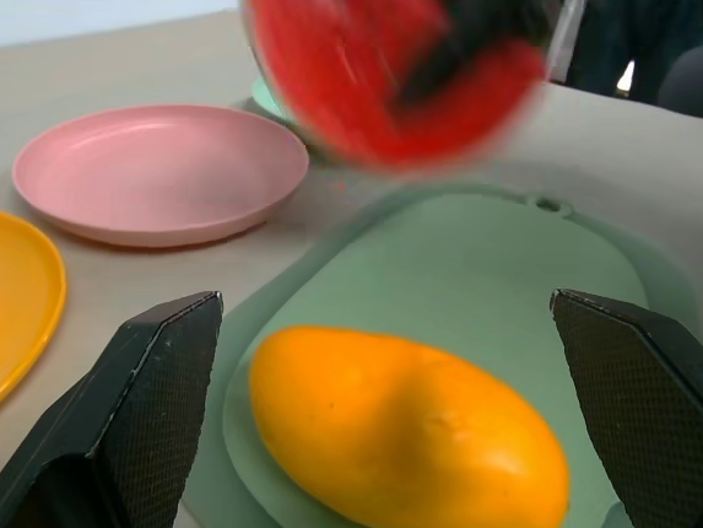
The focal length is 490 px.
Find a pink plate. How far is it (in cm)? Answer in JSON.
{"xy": [160, 171], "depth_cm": 35.0}
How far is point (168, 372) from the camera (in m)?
0.073
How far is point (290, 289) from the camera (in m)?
0.263
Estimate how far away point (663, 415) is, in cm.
6.6
